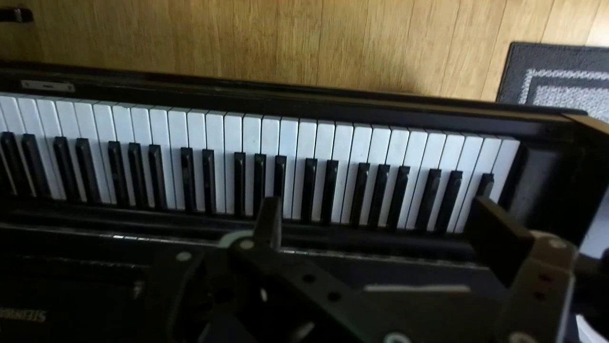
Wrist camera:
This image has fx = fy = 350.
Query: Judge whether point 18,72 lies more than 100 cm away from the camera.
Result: no
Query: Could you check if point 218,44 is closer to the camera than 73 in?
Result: yes
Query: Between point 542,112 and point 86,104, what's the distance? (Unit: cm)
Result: 59 cm
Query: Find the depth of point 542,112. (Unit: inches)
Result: 19 in
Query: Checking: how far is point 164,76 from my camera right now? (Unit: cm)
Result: 48 cm
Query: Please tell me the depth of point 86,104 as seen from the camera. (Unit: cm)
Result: 44 cm
